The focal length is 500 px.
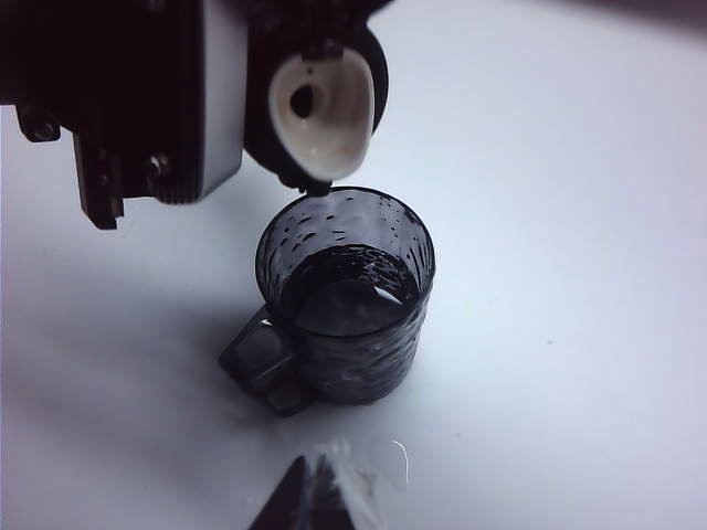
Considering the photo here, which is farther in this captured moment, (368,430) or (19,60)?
(368,430)

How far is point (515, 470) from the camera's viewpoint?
25.7 cm

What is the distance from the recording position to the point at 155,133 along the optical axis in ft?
0.53

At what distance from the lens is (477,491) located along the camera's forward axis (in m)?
0.25

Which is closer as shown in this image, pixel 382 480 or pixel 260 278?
pixel 260 278

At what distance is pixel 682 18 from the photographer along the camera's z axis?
447 mm

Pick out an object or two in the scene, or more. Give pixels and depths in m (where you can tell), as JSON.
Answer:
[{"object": "cup", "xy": [348, 299]}, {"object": "pale spout", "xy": [322, 110], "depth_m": 0.185}]

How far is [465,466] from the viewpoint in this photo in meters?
0.26

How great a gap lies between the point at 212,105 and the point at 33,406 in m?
0.22

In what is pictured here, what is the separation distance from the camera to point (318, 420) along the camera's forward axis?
0.892 ft

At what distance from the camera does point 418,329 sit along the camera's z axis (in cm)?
23.1

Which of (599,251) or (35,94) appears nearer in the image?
(35,94)

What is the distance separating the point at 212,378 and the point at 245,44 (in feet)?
0.62

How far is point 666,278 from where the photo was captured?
0.31 m

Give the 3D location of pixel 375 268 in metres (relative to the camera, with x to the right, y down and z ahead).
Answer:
(0.008, 0.003, 0.261)

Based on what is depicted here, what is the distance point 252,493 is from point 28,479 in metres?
0.12

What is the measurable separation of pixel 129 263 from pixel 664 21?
485 millimetres

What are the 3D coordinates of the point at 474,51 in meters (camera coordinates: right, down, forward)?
(0.097, -0.181, 0.429)
